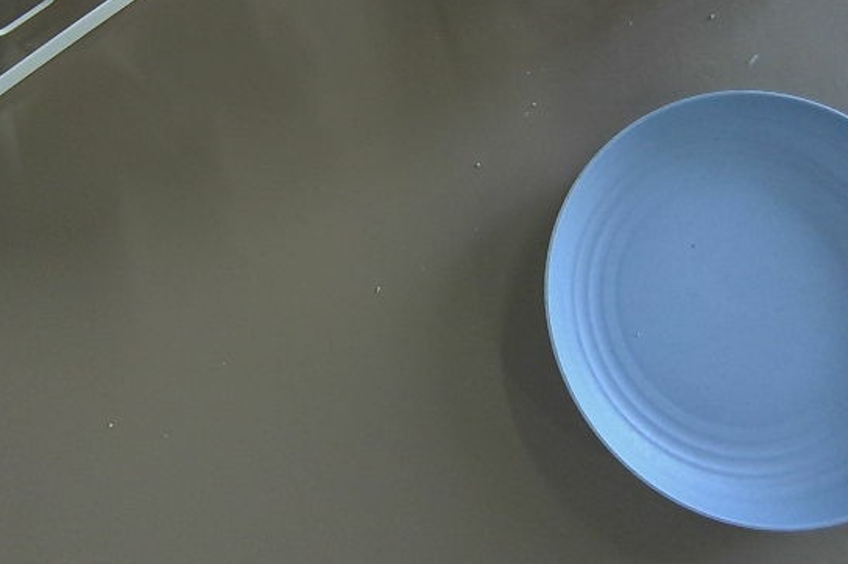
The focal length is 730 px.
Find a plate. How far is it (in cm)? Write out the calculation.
Pixel: (705, 251)
Edge pixels: (702, 95), (702, 513)
Span in pixels = 513 − 95 = 418 px
True span ≈ 21.6 cm
Depth = focal length × true span / span in pixels = 730 × 21.6 / 418 = 37.7 cm
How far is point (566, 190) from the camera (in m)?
0.41
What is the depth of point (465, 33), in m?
0.43
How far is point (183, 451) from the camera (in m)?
0.39
